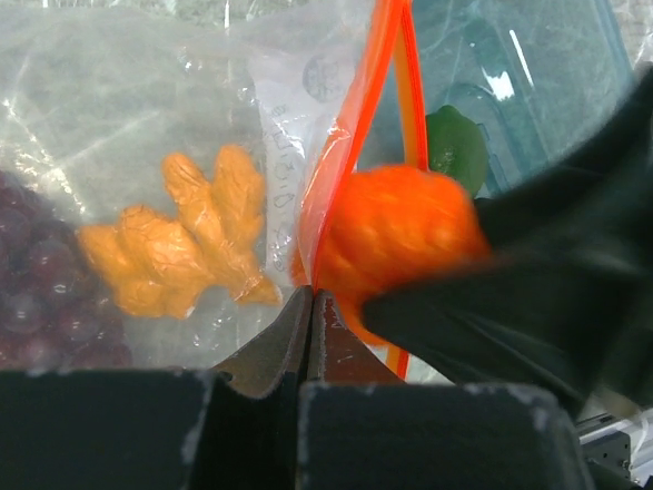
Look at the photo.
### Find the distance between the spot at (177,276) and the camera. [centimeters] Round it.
25 centimeters.

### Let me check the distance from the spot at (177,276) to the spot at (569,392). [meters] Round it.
0.20 meters.

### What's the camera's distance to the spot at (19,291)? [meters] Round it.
0.23 meters.

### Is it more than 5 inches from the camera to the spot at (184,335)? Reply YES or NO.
YES.

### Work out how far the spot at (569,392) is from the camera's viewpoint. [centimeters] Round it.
13 centimeters.

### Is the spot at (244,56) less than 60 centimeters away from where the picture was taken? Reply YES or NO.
YES.

